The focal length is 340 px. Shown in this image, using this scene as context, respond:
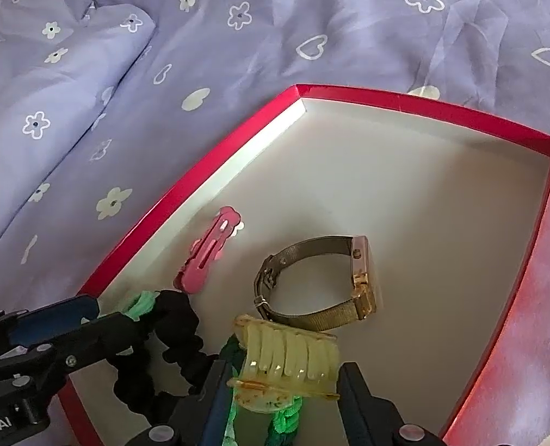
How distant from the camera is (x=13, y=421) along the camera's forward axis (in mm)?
70

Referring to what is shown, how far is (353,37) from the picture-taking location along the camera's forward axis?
30.2cm

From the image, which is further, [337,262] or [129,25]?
[129,25]

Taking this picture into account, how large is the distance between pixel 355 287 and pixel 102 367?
158 mm

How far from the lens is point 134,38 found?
0.495 meters

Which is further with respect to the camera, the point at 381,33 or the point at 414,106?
the point at 381,33

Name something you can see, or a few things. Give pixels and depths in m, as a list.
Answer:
- red box (185, 194): 0.234 m

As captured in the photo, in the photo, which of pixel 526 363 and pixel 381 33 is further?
pixel 381 33

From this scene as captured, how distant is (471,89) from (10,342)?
363 mm

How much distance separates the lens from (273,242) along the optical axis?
197mm

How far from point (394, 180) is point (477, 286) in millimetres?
86

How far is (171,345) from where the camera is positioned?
15.2 centimetres

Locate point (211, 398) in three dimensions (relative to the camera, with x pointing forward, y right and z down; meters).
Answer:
(0.086, -0.019, 0.050)

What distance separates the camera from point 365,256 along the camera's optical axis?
0.458 ft

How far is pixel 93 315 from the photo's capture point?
0.575 ft

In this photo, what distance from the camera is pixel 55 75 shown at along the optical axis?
42.1cm

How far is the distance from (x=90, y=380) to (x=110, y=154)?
290 mm

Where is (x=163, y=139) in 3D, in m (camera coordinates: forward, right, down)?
(0.337, -0.117, -0.093)
